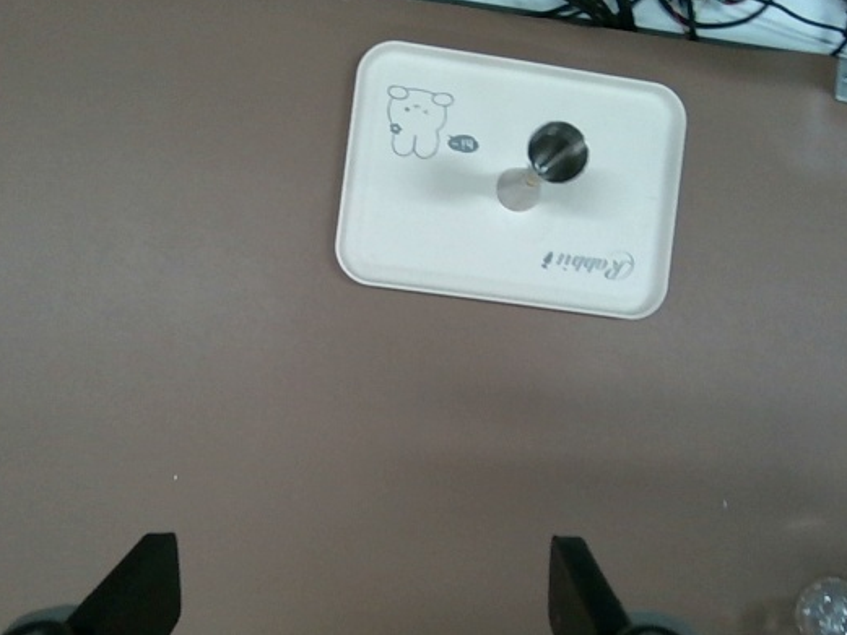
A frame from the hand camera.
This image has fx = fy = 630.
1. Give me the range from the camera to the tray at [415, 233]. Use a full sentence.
By my estimate, the tray at [415, 233] is 573 mm from the camera.
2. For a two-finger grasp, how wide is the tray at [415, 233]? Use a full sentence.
From the image, the width of the tray at [415, 233] is estimated at 222 mm.
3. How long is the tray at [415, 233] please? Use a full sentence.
The longest visible dimension of the tray at [415, 233] is 312 mm.
